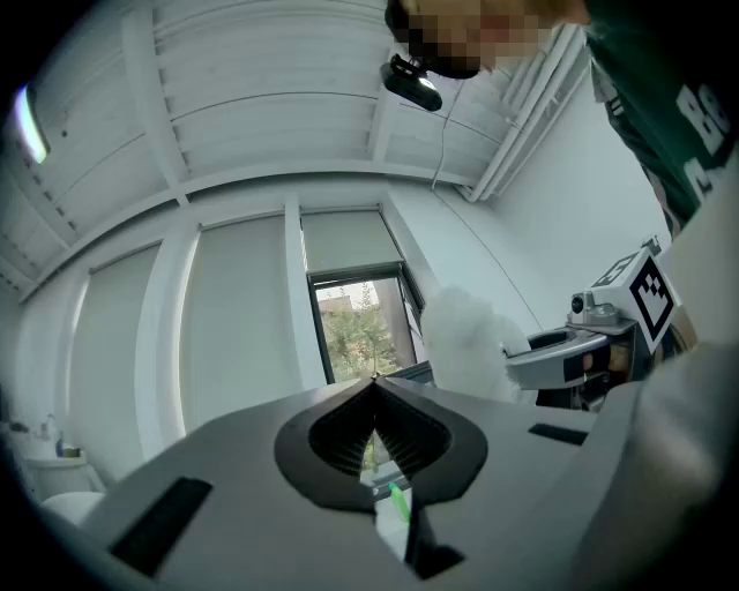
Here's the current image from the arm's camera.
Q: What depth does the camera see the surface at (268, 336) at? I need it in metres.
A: The surface at (268, 336) sits about 0.826 metres away.
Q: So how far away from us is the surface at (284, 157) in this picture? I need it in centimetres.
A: Depth: 105.8 centimetres.
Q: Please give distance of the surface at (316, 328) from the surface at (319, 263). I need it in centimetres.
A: The distance is about 41.4 centimetres.
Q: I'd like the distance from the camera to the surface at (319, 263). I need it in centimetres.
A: Its depth is about 108.9 centimetres.
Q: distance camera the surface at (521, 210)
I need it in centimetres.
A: Maybe 143.7 centimetres.
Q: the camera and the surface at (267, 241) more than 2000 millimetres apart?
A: Nope.
